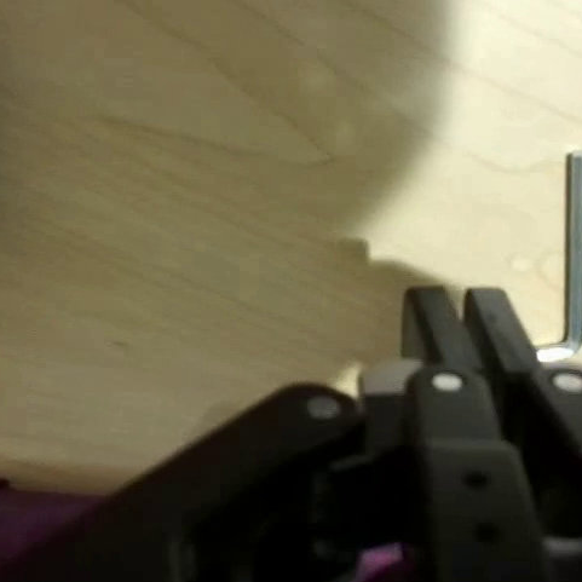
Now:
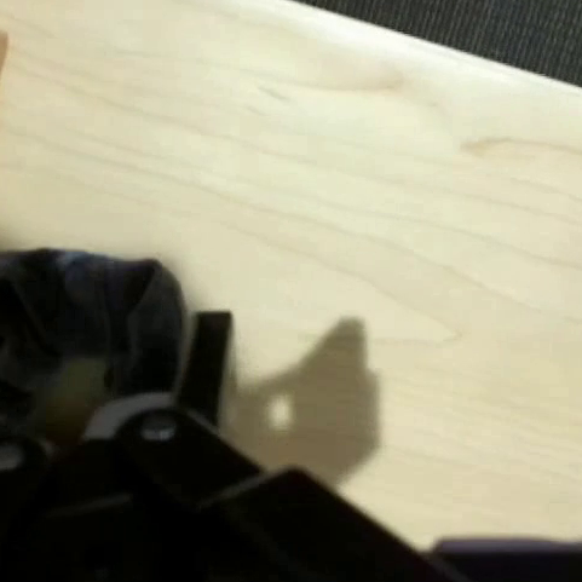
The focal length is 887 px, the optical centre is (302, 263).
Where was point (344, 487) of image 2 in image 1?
[150, 330]
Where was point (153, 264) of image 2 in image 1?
out of view
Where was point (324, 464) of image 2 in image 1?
[126, 296]
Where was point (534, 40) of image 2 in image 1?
out of view
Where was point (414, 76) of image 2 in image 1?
out of view
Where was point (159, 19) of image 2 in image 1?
out of view
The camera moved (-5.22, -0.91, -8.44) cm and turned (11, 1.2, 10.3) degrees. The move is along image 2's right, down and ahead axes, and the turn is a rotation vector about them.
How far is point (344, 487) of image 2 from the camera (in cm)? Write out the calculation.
In image 1: (150, 330)
Lens distortion: small
Without the rotation = (150, 330) rotated by (-11, -1.2, -10.3) degrees = (156, 535)
Parallax in x = 156 - 344 = -188 px
Pixels from centre = 156 - 302 = -146 px
Depth = (focal length × move right - pixels from centre × move ahead) / parallax = (887 × (-5.22) - (-146) × (-8.44)) / (-188) = (-4630.14 - 1232.24) / (-188) = -5862.38 / (-188) = 31.2 cm
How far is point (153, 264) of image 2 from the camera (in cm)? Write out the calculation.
In image 1: out of view, so can't triangulate
Depth ≈ 26.8 cm
